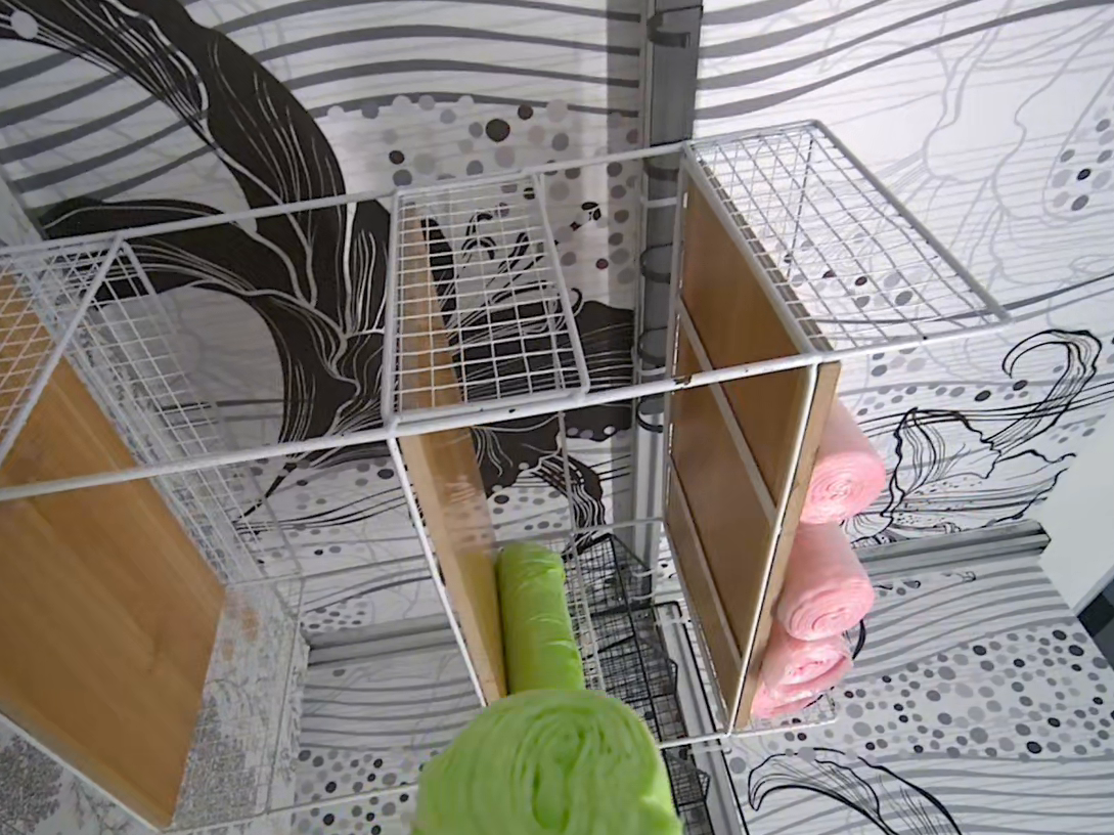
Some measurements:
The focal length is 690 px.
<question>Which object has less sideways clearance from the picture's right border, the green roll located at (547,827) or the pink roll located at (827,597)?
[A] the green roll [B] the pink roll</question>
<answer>B</answer>
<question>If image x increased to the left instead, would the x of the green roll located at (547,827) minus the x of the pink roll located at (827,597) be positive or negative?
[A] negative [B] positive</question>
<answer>B</answer>
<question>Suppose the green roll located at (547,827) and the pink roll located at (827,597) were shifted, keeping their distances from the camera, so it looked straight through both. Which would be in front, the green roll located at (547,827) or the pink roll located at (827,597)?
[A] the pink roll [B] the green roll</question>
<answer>B</answer>
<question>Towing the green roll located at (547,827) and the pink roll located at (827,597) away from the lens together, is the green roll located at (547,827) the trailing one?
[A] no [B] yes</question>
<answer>B</answer>
